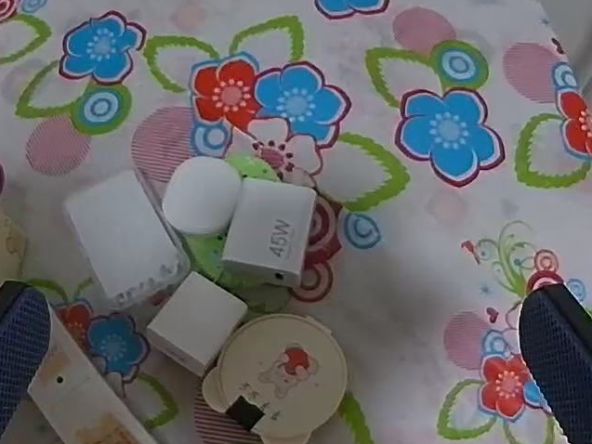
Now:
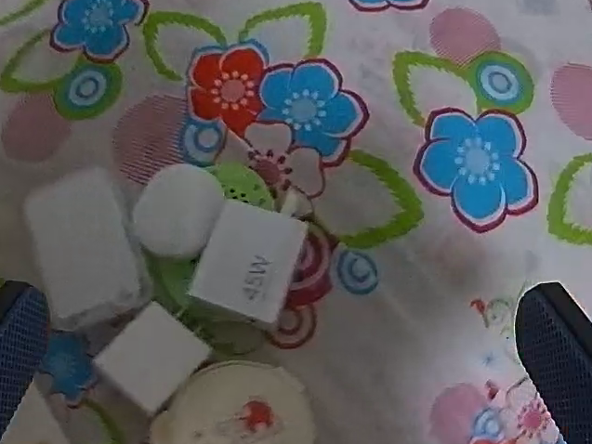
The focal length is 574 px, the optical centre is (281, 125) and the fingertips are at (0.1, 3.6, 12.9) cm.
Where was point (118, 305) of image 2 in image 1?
[159, 281]
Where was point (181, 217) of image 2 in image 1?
[207, 199]
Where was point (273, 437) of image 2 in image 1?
[312, 378]
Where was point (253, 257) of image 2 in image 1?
[275, 221]
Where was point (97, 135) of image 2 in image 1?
[116, 145]
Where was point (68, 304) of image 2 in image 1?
[115, 285]
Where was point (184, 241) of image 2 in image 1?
[212, 219]
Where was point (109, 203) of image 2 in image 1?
[140, 197]
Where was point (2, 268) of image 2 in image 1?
[42, 268]
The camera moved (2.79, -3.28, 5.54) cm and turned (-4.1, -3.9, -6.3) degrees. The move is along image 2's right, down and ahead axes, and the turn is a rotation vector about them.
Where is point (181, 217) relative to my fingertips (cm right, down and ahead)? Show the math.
Same point in image 1: (207, 199)
Lens distortion: small
Without the rotation = (207, 199) rotated by (4.1, 3.9, 6.3) degrees = (241, 151)
Parallax in y = 151 - 217 = -66 px
Pixels from centre = 151 - 125 = 26 px
Depth = (focal length × move down - pixels from centre × move ahead) / parallax = (574 × (-3.28) - 26 × 5.54) / (-66) = (-1882.72 - 144.04) / (-66) = -2026.76 / (-66) = 30.7 cm
Right of the camera = (x - centre x) × depth / focal length = (181 - 281) × 30.7 / 574 = -5.3 cm
Down from the camera = (y - centre y) × depth / focal length = (217 - 125) × 30.7 / 574 = 4.9 cm
From the fingertips = (right, down, depth) - fingertips = (-5.3, 4.9, 30.7) - (0.1, 3.6, 12.9) = (-5.4, 1.3, 17.8) cm
If I closed now, would that point be between the fingertips? no
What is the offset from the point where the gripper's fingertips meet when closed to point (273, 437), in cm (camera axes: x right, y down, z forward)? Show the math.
Same point in image 1: (312, 378)
Lens distortion: too large to triangulate
Estimated depth ≈ 25.7 cm
Right of the camera ≈ -0.4 cm
Down from the camera ≈ 15.6 cm
From the fingertips = (right, down, depth) - fingertips = (-0.4, 15.6, 25.7) - (0.1, 3.6, 12.9) = (-0.5, 12.0, 12.8) cm
If I closed now, would that point be between the fingertips? no
